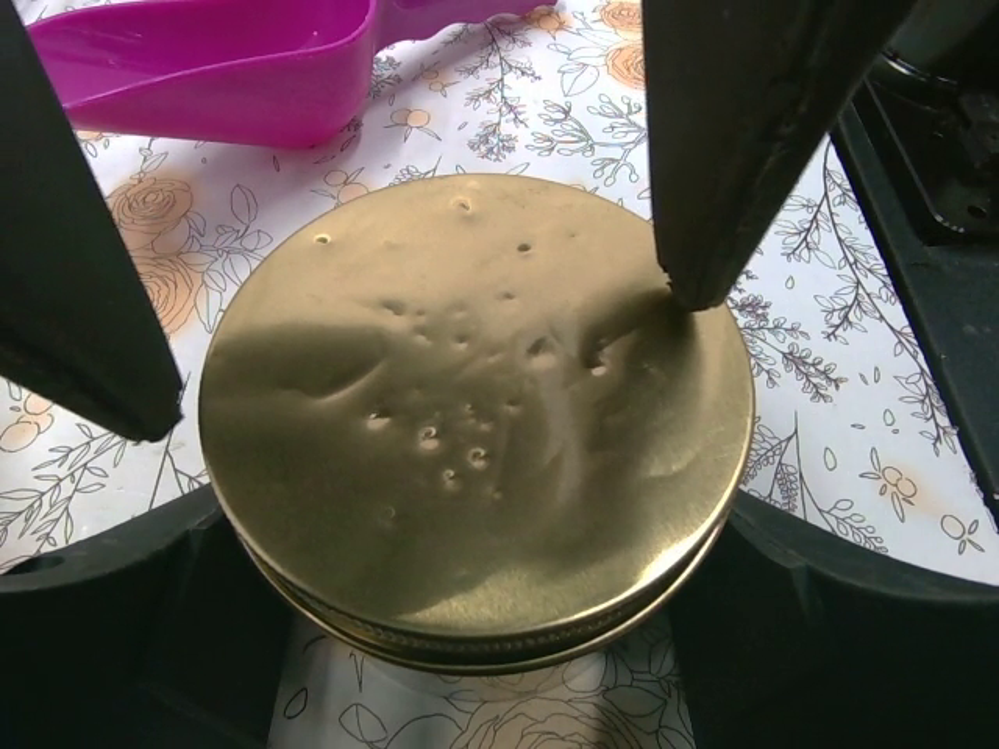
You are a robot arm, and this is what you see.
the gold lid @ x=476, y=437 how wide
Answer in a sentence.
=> The gold lid @ x=476, y=437 is approximately 7.7 cm in width.
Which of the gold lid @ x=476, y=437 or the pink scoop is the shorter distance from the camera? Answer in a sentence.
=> From the camera's viewpoint, the closer of the gold lid @ x=476, y=437 and the pink scoop is the gold lid.
